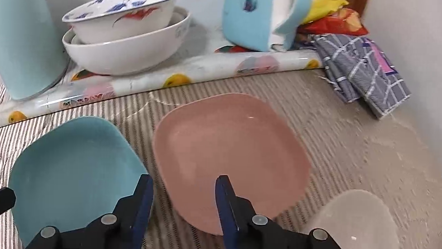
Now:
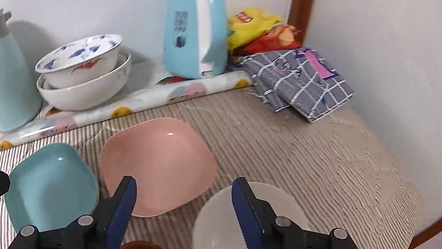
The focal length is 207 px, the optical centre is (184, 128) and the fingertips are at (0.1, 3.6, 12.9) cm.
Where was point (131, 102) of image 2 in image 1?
[189, 69]
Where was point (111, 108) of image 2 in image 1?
[163, 74]
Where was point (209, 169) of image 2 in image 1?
[302, 168]
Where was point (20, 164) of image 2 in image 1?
[34, 142]
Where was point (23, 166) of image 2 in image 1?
[39, 145]
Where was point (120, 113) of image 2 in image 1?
[175, 82]
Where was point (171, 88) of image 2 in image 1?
[239, 58]
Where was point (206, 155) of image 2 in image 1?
[297, 148]
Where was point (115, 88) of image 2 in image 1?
[170, 48]
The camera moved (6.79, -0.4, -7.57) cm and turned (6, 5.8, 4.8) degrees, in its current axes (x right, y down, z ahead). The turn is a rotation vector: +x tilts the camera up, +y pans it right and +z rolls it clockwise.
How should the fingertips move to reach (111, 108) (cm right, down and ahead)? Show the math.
Same point in image 1: (163, 74)
Lens distortion: too large to triangulate
Depth by eye ≈ 34.2 cm
Right of the camera ≈ -12.7 cm
Down from the camera ≈ -3.5 cm
From the fingertips = (right, down, depth) - fingertips = (-12.7, -3.5, 34.2) - (0.1, 3.6, 12.9) = (-12.8, -7.1, 21.3) cm
If I closed now, would that point be between the fingertips? no
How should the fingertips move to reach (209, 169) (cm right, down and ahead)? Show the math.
Same point in image 1: (302, 168)
Lens distortion: too large to triangulate
Depth by eye ≈ 26.8 cm
Right of the camera ≈ 3.4 cm
Down from the camera ≈ 5.4 cm
From the fingertips = (right, down, depth) - fingertips = (3.4, 5.4, 26.8) - (0.1, 3.6, 12.9) = (3.3, 1.8, 13.9) cm
If I closed now, would that point be between the fingertips? no
